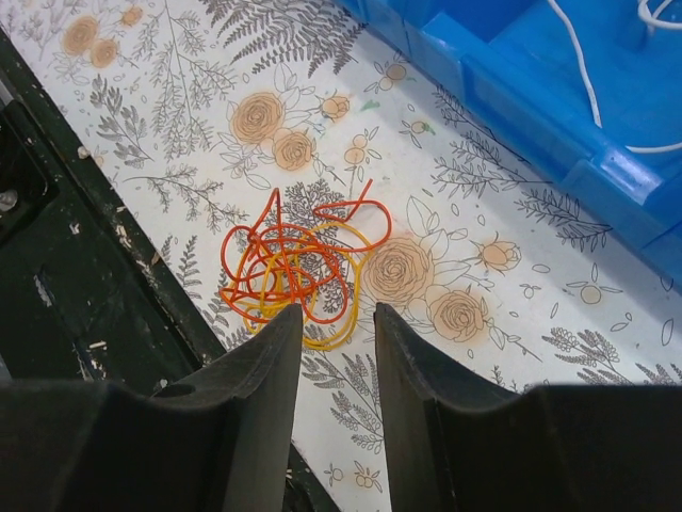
1. I'd like the distance from the camera to point (156,283).
Options: 29.0 centimetres | 77.6 centimetres | 47.4 centimetres
29.0 centimetres
2. Would you say point (226,116) lies more than 20 centimetres from where the camera is?
Options: No | Yes
Yes
3. What's the camera depth reading for point (658,256)?
Options: 26.1 centimetres | 17.2 centimetres
17.2 centimetres
4. Check which of point (87,91) and point (621,137) is farther from the camera.
Options: point (621,137) | point (87,91)
point (87,91)
